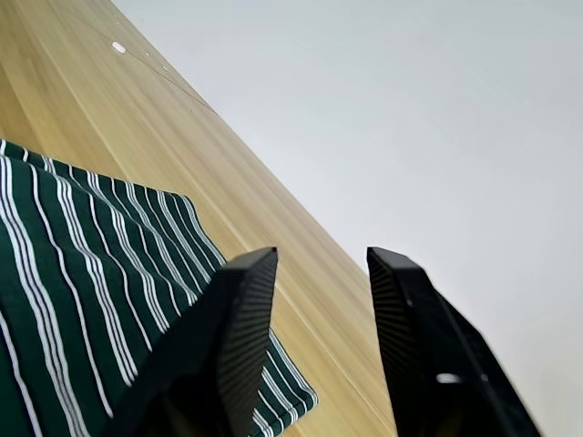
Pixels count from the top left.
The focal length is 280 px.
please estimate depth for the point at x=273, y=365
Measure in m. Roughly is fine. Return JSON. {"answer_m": 0.26}
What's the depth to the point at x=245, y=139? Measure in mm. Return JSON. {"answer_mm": 731}
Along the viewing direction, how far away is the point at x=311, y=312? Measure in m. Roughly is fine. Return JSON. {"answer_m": 0.38}
